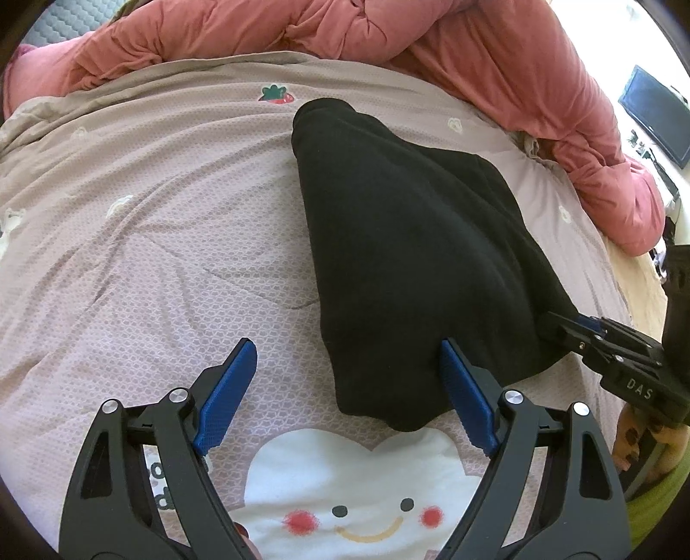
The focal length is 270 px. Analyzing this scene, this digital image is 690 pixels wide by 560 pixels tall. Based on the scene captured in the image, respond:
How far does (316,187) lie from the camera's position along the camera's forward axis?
143 mm

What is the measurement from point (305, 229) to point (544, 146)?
0.580 m

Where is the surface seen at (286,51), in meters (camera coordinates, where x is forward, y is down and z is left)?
(0.311, -0.364, 0.093)

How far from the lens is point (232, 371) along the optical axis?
0.089 m

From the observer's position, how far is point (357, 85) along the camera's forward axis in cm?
35.1

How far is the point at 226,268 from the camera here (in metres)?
0.156

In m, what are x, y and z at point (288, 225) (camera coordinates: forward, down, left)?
(0.184, -0.035, 0.039)

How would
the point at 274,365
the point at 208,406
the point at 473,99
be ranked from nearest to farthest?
the point at 208,406 < the point at 274,365 < the point at 473,99

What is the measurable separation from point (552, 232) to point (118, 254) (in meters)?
0.470

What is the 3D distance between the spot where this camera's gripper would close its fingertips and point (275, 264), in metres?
0.069

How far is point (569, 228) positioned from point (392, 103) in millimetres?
346

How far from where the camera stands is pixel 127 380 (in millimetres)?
99

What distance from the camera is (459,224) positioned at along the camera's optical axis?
13.3 centimetres

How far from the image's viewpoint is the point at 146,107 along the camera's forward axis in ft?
0.749

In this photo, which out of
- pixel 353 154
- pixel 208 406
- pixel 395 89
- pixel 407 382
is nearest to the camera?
pixel 208 406

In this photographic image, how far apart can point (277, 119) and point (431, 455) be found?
320 mm

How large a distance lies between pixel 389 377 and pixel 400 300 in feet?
0.102

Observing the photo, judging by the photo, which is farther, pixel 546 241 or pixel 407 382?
pixel 546 241

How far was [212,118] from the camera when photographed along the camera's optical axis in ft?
0.755

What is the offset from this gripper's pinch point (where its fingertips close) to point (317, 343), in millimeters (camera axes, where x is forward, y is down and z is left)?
(10, 2, 14)

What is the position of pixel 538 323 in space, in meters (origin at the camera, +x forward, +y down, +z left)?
(0.136, 0.031, -0.125)

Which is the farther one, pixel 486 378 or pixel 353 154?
pixel 353 154

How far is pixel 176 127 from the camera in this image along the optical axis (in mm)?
213

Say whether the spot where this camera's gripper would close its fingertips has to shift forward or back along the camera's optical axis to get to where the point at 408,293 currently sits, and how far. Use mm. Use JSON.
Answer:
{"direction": "back", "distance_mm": 24}

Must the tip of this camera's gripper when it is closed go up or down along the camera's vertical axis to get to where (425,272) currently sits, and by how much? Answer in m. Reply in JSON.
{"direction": "up", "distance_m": 0.036}

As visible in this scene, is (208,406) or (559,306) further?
(559,306)

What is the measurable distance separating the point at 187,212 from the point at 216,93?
0.220m
